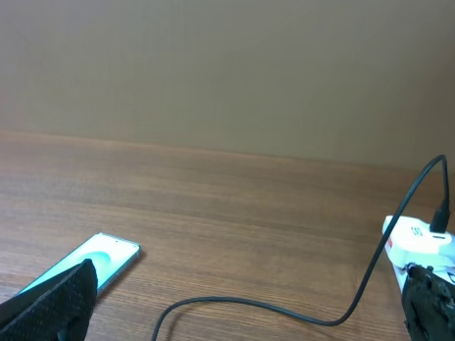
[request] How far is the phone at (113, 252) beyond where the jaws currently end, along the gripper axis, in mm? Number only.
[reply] 211
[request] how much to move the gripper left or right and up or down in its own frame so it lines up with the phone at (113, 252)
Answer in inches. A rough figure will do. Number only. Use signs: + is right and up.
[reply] (-6, -7)
